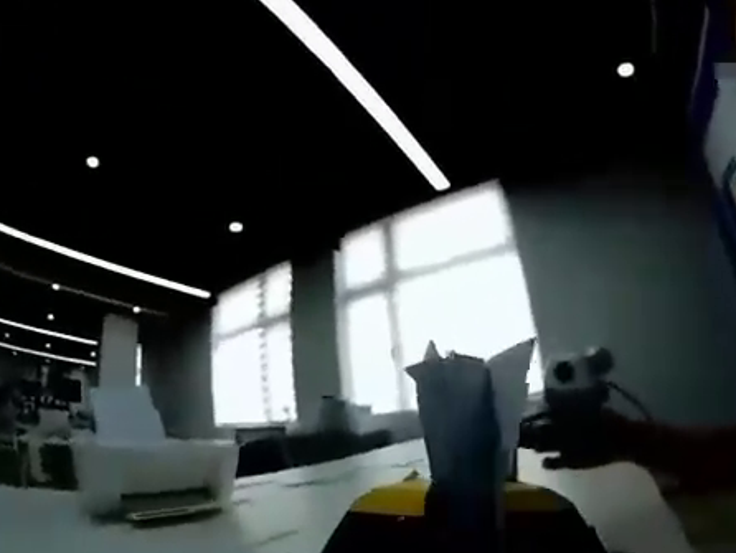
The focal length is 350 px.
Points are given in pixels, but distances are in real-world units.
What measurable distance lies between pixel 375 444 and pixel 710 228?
3.08m

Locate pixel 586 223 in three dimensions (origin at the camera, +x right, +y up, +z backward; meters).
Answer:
(1.631, 0.452, -2.260)

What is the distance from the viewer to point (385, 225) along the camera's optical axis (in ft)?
11.08

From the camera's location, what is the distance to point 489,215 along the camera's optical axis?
2780 millimetres

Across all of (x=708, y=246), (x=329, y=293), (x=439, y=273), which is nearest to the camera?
(x=708, y=246)

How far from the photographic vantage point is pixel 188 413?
464.2cm

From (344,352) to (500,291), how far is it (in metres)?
1.51

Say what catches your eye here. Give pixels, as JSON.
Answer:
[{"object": "white printer", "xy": [152, 466]}]

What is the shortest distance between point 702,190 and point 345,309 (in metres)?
3.33

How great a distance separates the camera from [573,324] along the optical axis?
210.6 cm

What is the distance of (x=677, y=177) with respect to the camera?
186.7cm

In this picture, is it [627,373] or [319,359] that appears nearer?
[627,373]

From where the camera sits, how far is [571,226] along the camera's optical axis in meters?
2.33

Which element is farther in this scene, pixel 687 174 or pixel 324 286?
pixel 324 286

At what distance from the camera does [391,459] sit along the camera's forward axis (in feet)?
4.03

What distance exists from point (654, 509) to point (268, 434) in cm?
268.2

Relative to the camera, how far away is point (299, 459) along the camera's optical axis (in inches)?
96.03

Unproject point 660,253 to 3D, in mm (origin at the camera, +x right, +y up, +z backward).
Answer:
(2055, 239, -1843)
